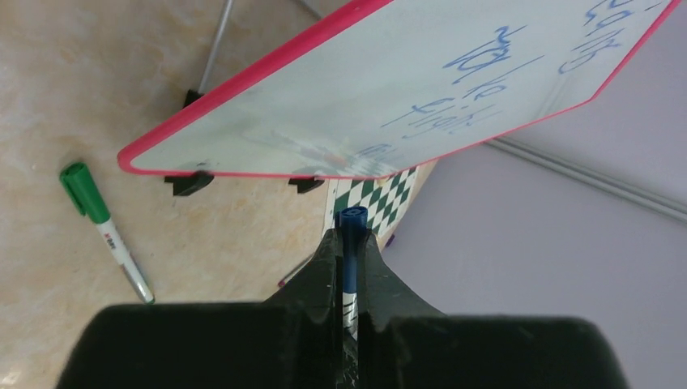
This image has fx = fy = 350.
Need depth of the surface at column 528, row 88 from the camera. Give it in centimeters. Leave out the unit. 28.0
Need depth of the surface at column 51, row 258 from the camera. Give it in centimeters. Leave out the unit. 21.4
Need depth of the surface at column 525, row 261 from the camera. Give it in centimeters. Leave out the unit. 78.0
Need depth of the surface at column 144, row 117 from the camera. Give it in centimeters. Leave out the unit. 22.3
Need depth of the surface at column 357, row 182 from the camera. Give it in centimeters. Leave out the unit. 53.5
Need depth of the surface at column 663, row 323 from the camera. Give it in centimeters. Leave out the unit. 67.7
